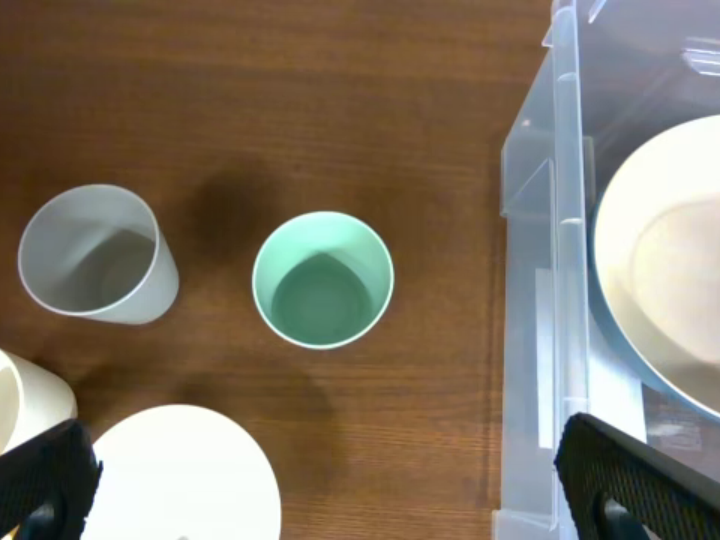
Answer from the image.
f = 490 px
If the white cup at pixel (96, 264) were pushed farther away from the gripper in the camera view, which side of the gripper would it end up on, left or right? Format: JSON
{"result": "left"}
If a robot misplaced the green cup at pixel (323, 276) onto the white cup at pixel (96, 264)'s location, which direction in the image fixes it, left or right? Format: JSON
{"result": "right"}
